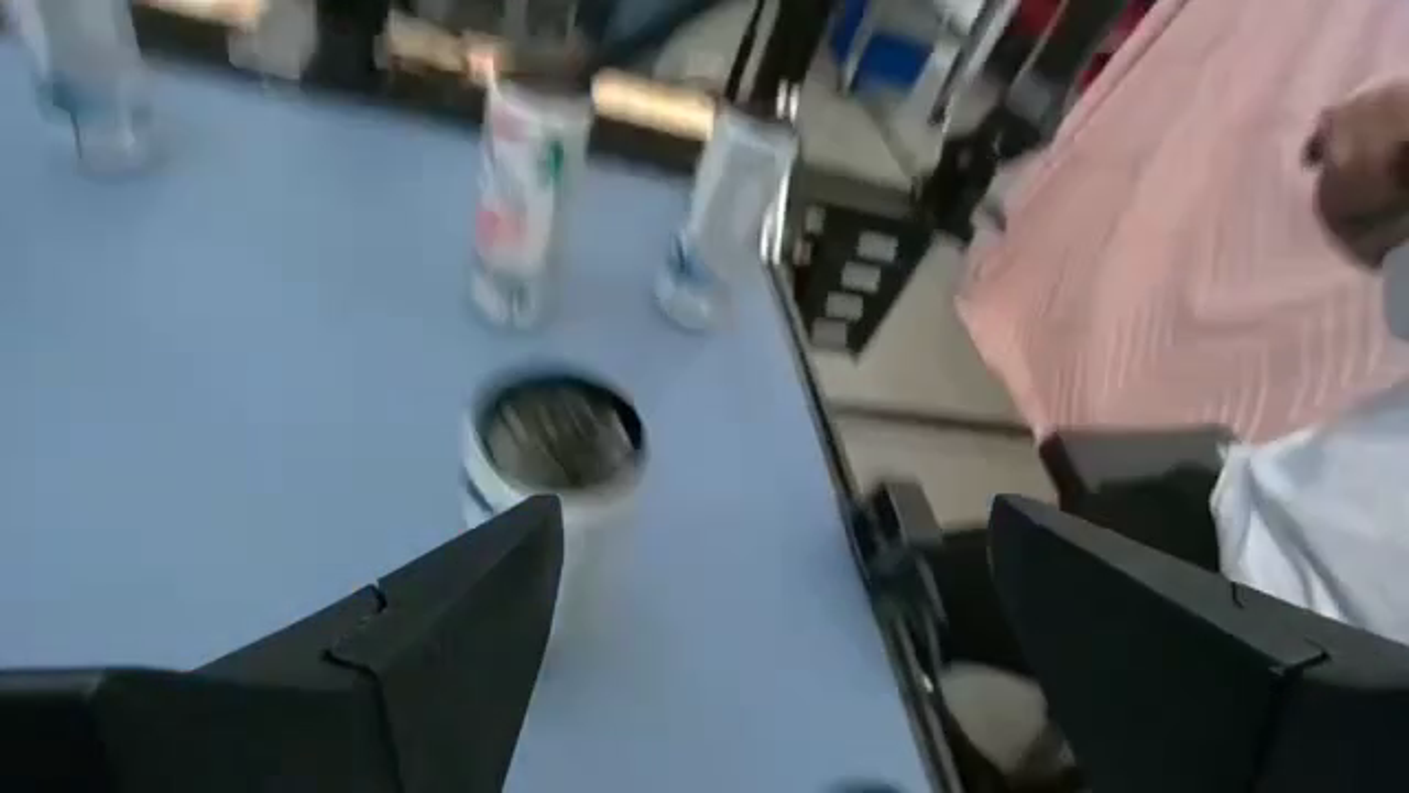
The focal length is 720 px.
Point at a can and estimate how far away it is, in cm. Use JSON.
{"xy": [540, 102], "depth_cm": 38.4}
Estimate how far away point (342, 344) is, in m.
0.43
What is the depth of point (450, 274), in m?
0.51
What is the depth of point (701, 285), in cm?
51.6
